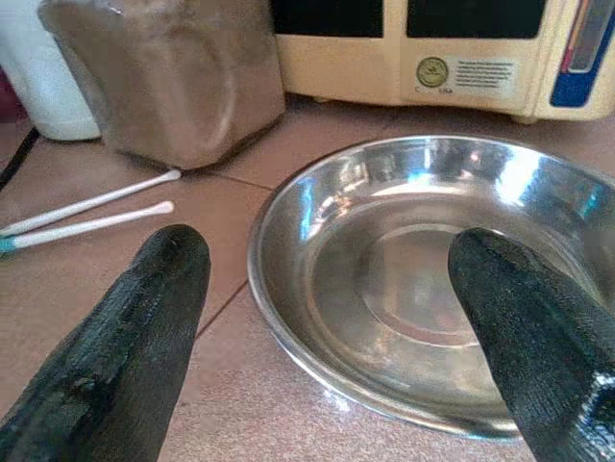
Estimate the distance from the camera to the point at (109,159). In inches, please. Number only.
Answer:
12.1
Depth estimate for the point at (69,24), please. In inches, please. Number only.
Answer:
8.7
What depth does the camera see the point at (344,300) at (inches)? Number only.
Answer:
6.9
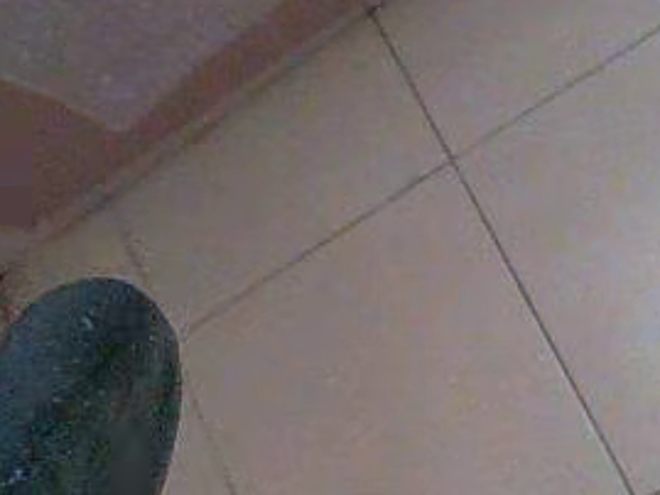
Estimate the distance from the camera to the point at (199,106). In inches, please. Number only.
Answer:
31.9
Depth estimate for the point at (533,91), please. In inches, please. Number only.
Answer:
29.6
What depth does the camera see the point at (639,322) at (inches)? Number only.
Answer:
27.1
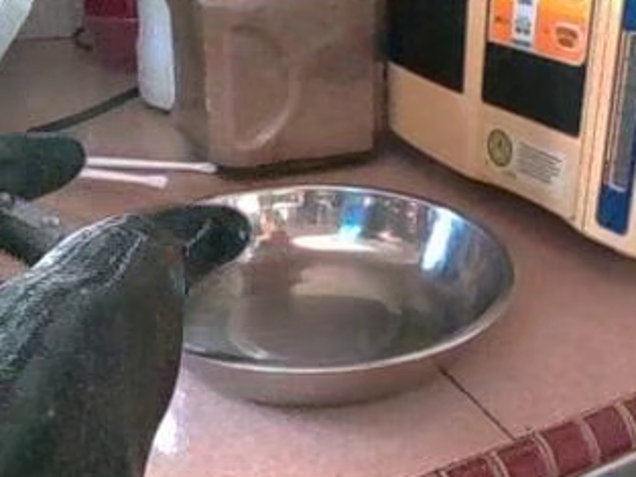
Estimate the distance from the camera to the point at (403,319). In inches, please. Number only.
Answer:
13.4
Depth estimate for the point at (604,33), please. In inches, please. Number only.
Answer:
13.1
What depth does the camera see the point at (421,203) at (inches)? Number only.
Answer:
14.6
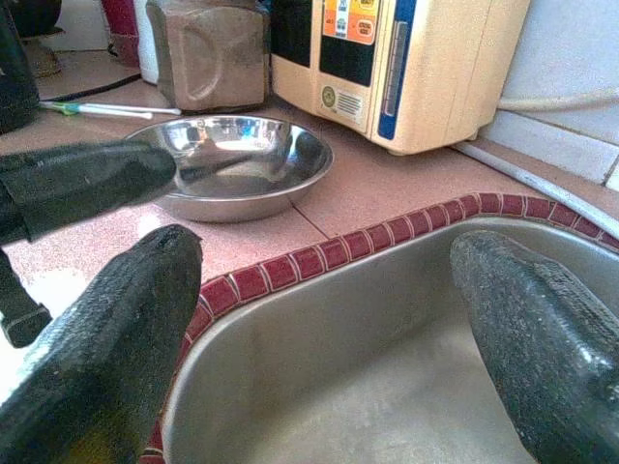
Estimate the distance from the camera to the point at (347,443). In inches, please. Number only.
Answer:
11.5
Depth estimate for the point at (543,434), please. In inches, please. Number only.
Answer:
2.5
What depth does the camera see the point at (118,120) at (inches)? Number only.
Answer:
16.8
